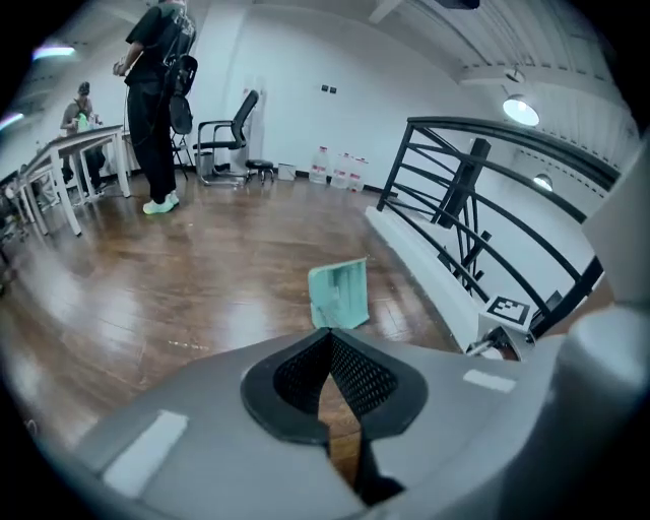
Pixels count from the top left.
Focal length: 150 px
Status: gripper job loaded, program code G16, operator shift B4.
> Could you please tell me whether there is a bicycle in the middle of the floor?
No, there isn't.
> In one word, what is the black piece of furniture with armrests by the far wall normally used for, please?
Sitting
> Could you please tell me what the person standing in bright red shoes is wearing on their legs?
The standing person's shoes are actually pale green, and they are wearing dark trousers.
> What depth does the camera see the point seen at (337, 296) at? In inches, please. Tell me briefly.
Depth: 18.7 in.
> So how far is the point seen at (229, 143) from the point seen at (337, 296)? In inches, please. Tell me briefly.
Close to 61.4 in.
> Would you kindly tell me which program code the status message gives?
Program code G16
